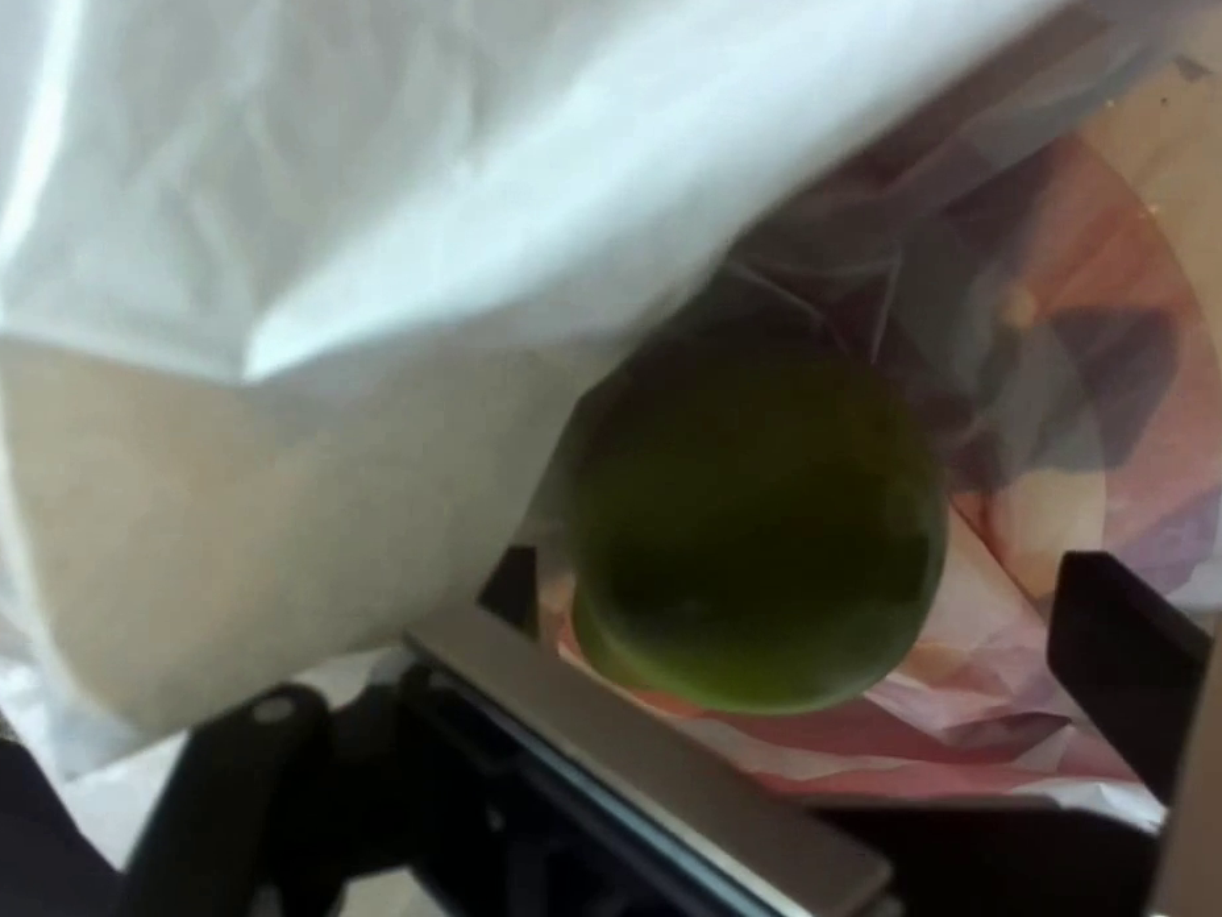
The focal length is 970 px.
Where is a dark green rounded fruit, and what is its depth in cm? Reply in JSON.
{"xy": [757, 534], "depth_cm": 14.4}
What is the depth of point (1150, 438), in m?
0.183
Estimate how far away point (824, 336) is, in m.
0.170
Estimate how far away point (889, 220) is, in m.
0.150
